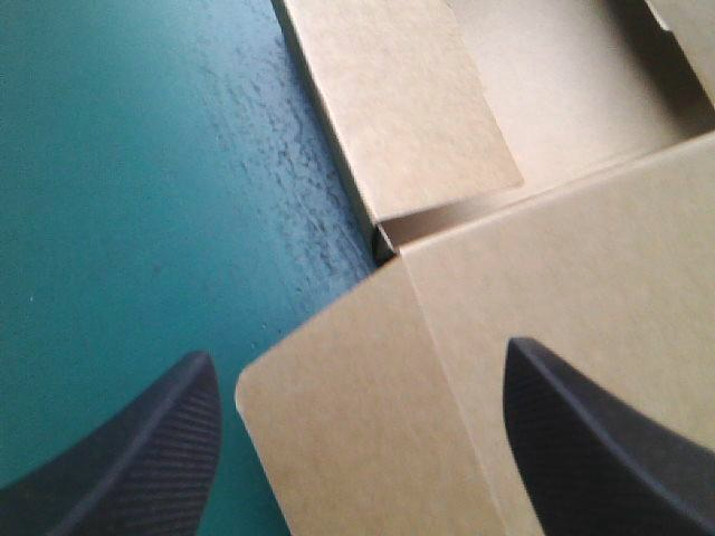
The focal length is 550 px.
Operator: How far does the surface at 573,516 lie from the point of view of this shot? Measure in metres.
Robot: 0.088 metres
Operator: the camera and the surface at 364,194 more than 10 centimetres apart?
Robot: Yep
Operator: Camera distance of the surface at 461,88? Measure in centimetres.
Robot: 29.9 centimetres
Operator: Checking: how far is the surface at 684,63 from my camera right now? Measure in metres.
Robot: 0.364 metres
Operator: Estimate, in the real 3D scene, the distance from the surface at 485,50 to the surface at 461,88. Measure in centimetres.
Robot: 9.3 centimetres
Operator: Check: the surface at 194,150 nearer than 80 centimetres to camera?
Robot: Yep
